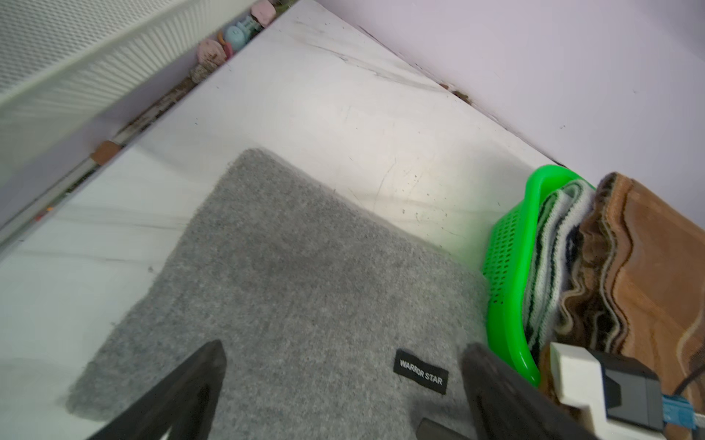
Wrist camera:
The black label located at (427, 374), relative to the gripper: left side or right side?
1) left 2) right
2
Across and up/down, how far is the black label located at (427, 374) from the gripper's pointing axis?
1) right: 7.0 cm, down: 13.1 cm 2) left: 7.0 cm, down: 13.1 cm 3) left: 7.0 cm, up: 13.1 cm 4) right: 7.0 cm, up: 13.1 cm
1
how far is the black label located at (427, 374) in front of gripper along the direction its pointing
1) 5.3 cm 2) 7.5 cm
2
